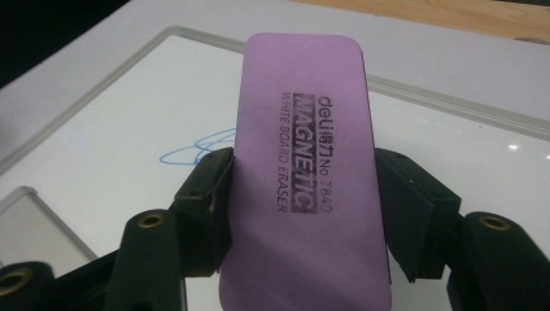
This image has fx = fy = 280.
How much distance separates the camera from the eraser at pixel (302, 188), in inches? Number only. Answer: 3.4
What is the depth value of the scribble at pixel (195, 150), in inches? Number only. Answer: 9.7
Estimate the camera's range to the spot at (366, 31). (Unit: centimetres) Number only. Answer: 30.6
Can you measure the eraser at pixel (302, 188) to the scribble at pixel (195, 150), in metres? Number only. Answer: 0.178
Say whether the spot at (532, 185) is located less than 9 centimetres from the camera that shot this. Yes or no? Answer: No.
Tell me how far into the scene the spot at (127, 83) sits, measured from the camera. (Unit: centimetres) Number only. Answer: 32.3
